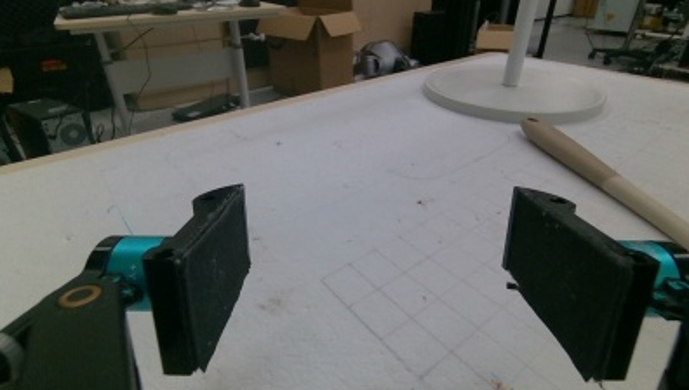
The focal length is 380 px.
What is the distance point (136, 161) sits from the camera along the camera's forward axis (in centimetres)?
33.0

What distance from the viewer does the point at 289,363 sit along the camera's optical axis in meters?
0.163

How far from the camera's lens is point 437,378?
156 mm

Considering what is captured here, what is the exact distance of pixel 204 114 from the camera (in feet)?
7.185

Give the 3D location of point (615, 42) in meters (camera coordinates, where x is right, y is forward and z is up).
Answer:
(2.660, 3.704, 1.500)

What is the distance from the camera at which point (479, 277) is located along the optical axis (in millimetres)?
205

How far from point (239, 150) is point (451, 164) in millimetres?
188

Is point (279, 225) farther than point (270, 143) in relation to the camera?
No

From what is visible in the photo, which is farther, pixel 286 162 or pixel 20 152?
pixel 20 152

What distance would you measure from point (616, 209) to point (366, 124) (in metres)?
0.229

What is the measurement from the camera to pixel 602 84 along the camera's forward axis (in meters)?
0.511

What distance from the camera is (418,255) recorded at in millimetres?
221

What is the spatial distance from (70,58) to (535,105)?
8.556 ft

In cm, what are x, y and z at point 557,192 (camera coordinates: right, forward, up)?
(15.6, 27.8, 0.2)

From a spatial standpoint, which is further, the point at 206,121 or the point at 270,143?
the point at 206,121

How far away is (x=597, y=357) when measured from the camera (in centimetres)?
7.1

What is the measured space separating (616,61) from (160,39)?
355.7cm

